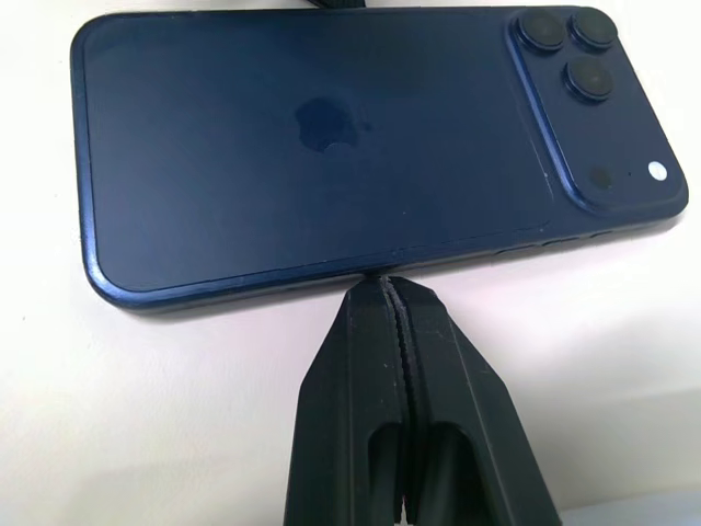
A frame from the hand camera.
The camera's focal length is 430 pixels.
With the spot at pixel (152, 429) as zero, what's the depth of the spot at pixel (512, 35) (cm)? The front-to-back separation from the spot at pixel (152, 429) back to the spot at pixel (512, 35) is 3.2cm.
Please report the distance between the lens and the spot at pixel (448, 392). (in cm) The distance from the camera to the spot at pixel (448, 392) comes out to 6.0cm.
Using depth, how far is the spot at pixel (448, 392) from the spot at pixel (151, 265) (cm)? A straight line from the spot at pixel (448, 392) to the spot at pixel (151, 265) would be 6.3cm long.
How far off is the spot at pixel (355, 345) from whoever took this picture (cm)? The spot at pixel (355, 345) appears at a camera distance of 6.7cm.
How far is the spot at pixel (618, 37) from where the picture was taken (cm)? Seen from the camera, the spot at pixel (618, 37) lies at a depth of 12.8cm.
